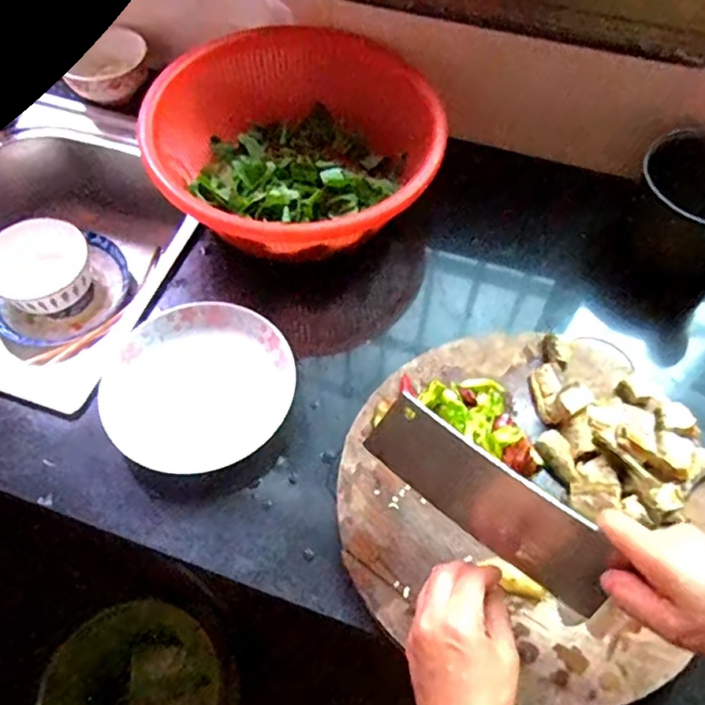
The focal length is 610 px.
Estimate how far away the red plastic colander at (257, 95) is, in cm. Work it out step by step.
Opposite edges: (136, 138), (447, 138)
True size ≈ 34.6 cm
Size in the image = 447 − 136 = 311 px
Distance = focal length × true size ÷ size in the image = 610 × 34.6 ÷ 311 = 67.9 cm
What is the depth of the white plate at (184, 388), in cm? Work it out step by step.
Opposite edges: (98, 388), (296, 388)
True size ≈ 18.7 cm
Size in the image = 296 − 98 = 198 px
Distance = focal length × true size ÷ size in the image = 610 × 18.7 ÷ 198 = 57.6 cm
